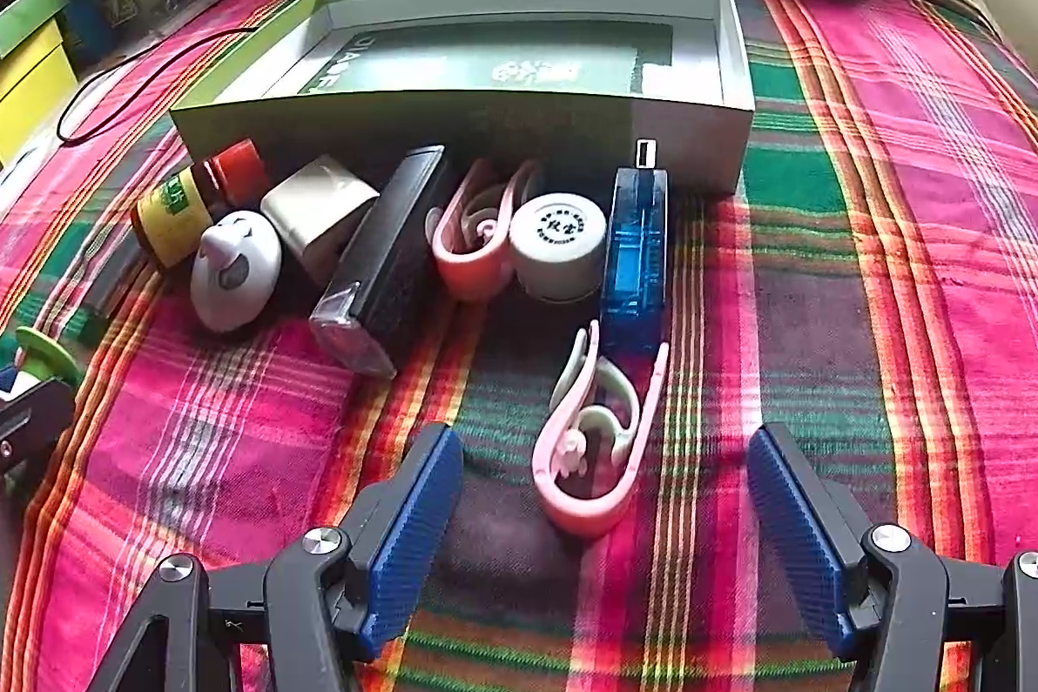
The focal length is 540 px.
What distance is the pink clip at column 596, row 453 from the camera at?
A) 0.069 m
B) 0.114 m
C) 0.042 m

B) 0.114 m

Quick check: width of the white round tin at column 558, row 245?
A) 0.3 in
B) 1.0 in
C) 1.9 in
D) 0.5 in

B) 1.0 in

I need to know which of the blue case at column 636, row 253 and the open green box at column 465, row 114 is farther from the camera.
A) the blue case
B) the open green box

B) the open green box

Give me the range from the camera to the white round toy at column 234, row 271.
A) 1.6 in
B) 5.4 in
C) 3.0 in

B) 5.4 in

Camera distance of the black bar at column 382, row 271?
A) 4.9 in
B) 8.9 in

A) 4.9 in

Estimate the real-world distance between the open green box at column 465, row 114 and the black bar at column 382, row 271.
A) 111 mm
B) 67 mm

B) 67 mm

